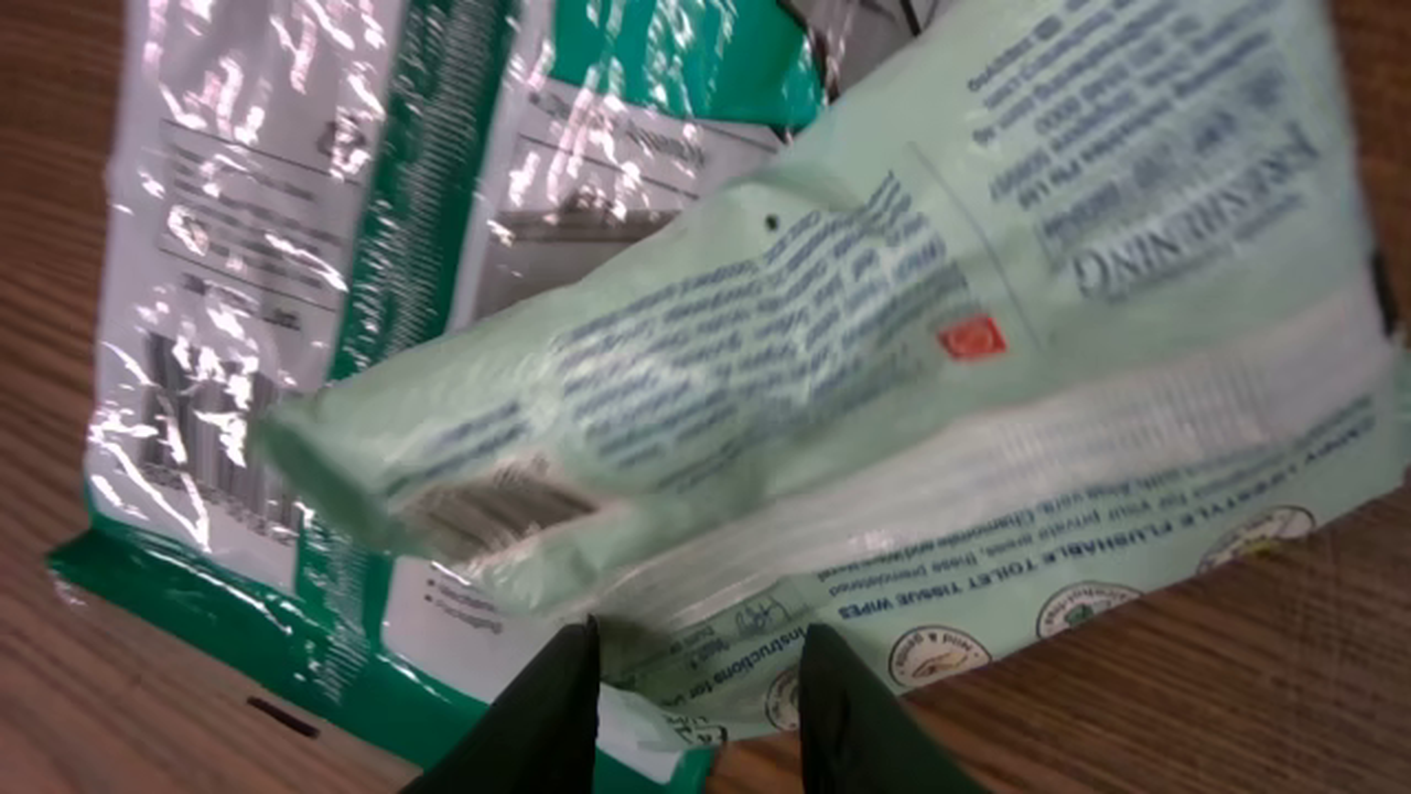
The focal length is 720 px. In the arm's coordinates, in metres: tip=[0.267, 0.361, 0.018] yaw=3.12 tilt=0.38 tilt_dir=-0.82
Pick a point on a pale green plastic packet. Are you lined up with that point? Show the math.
Pale green plastic packet: pixel (977, 378)
Where the gripper would land: (697, 657)
Offset right in the picture ~ 0.032 m
Offset up in the picture ~ 0.040 m
Picture right, in the arm's axes = (cos(yaw), sin(yaw)) = (cos(3.12), sin(3.12)) = (-1.000, 0.022)
Picture up, in the arm's axes = (-sin(yaw), cos(yaw)) = (-0.022, -1.000)
Move = offset right * picture right + offset up * picture up = 0.032 * (-1.000, 0.022) + 0.040 * (-0.022, -1.000) = (-0.033, -0.039) m
Target = tip + move = (0.267, 0.361) + (-0.033, -0.039) = (0.234, 0.322) m
Length of the move = sqrt((-0.033)**2 + (-0.039)**2) = 0.051 m
Lined up (within 0.02 m)? 0.051 >= 0.02, so no
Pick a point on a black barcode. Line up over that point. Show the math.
Black barcode: pixel (208, 395)
Where the gripper would land: (697, 657)
Offset right in the picture ~ -0.099 m
Offset up in the picture ~ 0.028 m
Picture right, in the arm's axes = (cos(yaw), sin(yaw)) = (cos(3.12), sin(3.12)) = (-1.000, 0.022)
Picture up, in the arm's axes = (-sin(yaw), cos(yaw)) = (-0.022, -1.000)
Move = offset right * picture right + offset up * picture up = -0.099 * (-1.000, 0.022) + 0.028 * (-0.022, -1.000) = (0.098, -0.030) m
Target = tip + move = (0.267, 0.361) + (0.098, -0.030) = (0.365, 0.331) m
Length of the move = sqrt(0.098**2 + (-0.030)**2) = 0.102 m
Lined up to begin with (within 0.02 m)? 0.102 >= 0.02, so no
